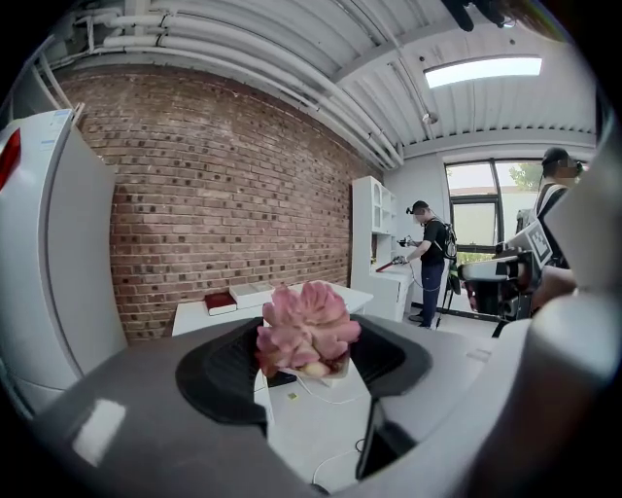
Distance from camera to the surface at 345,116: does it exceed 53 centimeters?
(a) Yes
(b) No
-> (a)
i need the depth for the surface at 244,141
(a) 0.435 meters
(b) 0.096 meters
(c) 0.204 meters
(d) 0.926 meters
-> (d)
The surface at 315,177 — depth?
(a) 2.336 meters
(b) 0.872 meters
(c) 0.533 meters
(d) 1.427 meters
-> (d)
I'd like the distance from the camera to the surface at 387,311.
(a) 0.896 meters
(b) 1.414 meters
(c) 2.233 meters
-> (b)
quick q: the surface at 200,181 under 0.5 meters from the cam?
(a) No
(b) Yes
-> (a)
